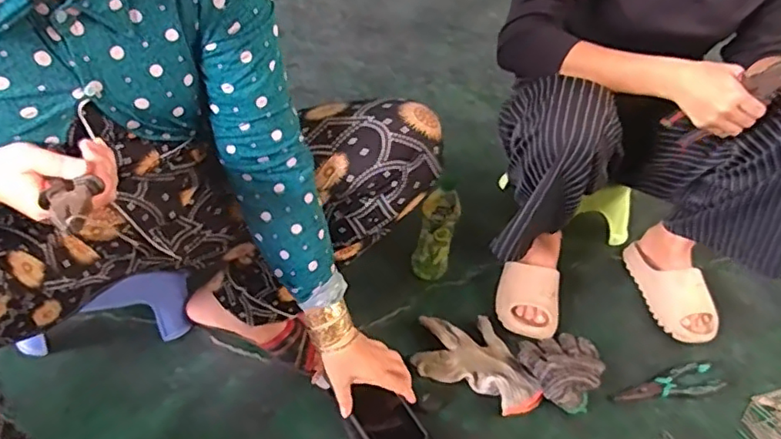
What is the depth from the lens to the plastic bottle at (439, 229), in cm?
106.2
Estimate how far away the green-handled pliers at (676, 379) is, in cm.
98.5
